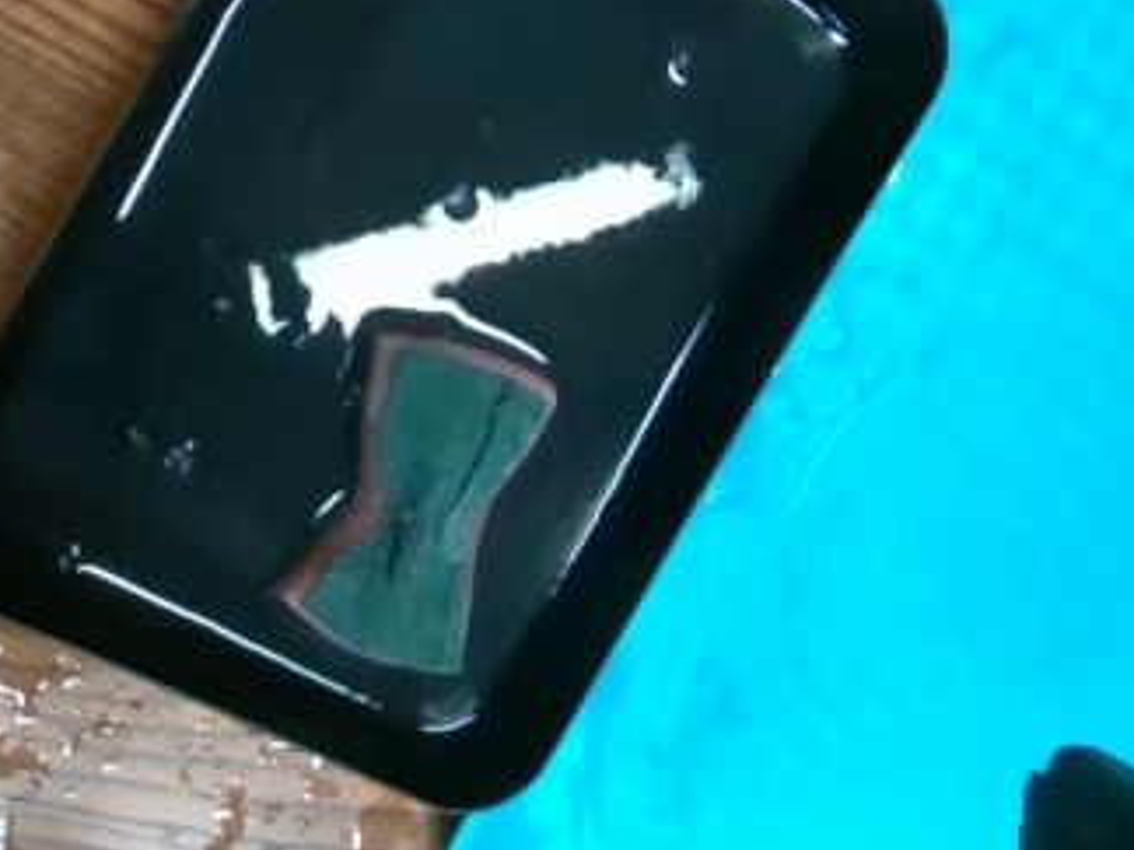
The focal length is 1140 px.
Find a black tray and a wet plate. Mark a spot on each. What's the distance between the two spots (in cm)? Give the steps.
Black tray: pixel (313, 473), depth ~ 32.9 cm
Wet plate: pixel (1121, 428), depth ~ 40.2 cm
Offset in the image plane ~ 27.7 cm
Depth offset = 40.2 - 32.9 = 7.3 cm
Total distance = sqrt(offset in the image plane**2 + depth offset**2) = sqrt(27.7**2 + 7.3**2) = 28.6 cm
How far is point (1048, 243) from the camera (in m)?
0.38
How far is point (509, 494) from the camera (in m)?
0.34
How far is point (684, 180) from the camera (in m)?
0.34
